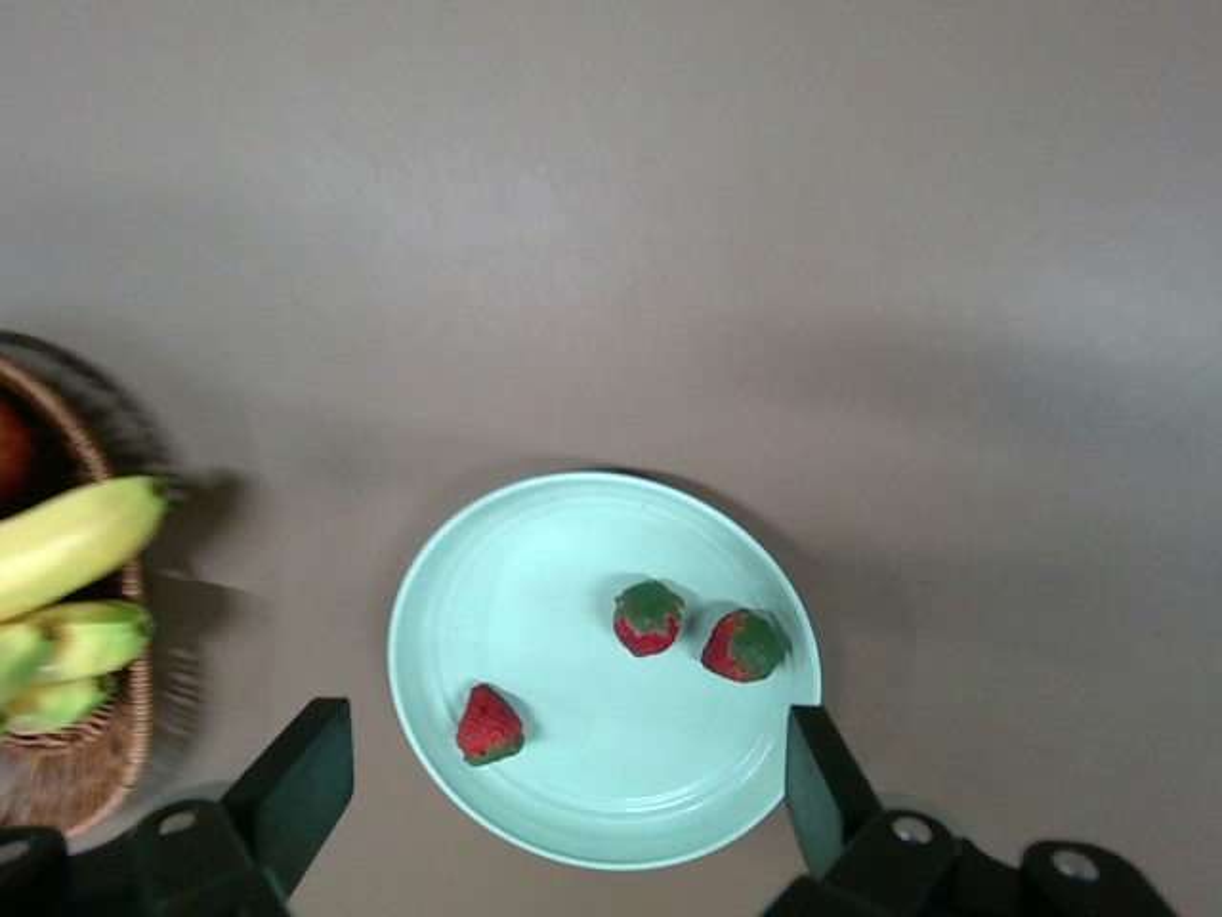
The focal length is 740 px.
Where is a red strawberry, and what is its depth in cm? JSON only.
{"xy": [489, 736], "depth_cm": 34.9}
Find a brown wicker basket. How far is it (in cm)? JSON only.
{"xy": [65, 778], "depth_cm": 40.7}
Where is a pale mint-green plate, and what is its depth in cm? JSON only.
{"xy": [652, 763], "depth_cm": 36.2}
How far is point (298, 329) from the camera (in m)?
0.34
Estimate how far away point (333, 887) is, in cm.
41.7
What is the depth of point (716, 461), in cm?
33.0
